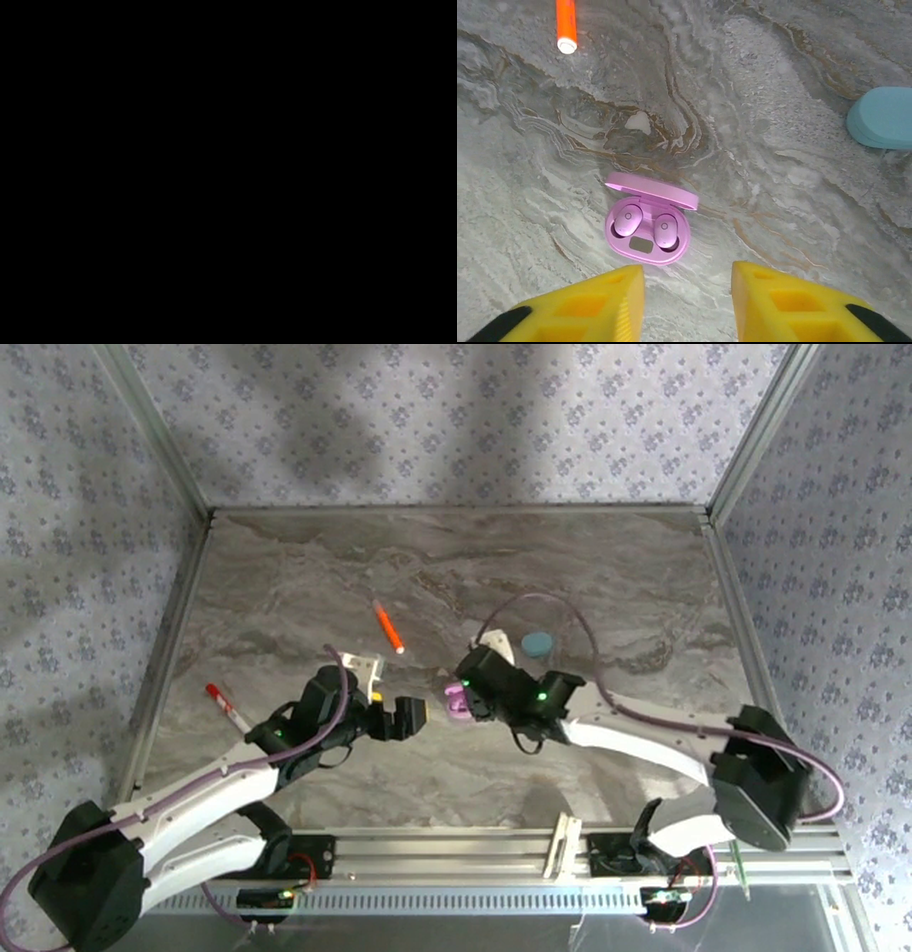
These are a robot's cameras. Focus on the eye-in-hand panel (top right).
the pink charging case at pixel (x=643, y=246) distance along gripper axis: 7.5 cm
end effector tip to the cyan case at pixel (x=884, y=118) distance: 18.0 cm
required lateral move for the pink charging case at pixel (x=643, y=246): left
